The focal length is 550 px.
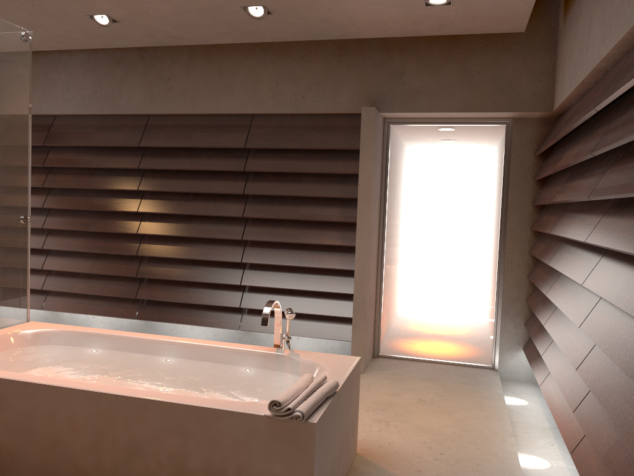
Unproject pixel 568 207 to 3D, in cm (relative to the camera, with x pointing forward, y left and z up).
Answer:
(327, -150, 18)

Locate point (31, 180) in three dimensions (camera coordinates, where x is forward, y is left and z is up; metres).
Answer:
(5.07, 2.63, 0.53)

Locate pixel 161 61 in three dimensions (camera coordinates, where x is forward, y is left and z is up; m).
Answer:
(4.74, 1.34, 1.52)

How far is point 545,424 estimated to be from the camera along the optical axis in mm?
3493

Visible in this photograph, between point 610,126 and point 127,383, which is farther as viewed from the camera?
point 127,383

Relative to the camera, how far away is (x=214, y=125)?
15.3 ft

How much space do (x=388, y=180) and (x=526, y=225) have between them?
3.76 feet

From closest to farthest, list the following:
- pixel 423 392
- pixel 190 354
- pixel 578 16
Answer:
pixel 190 354 < pixel 578 16 < pixel 423 392

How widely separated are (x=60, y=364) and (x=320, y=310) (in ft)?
6.95

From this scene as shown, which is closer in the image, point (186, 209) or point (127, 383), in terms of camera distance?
point (127, 383)

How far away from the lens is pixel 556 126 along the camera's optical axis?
3.87 meters

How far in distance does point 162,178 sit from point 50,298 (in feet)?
5.28

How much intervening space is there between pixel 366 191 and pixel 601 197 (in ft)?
6.82

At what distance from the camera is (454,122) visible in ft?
14.5

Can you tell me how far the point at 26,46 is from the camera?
316 centimetres

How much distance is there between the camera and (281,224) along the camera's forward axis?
4528 mm

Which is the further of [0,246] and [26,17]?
[26,17]

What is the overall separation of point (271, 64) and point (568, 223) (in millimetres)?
2662

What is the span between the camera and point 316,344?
4.61 metres

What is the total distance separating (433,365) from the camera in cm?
445

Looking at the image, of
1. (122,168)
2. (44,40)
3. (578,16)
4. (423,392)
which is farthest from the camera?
(122,168)

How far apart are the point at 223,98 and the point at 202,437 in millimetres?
3225

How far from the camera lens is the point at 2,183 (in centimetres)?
305
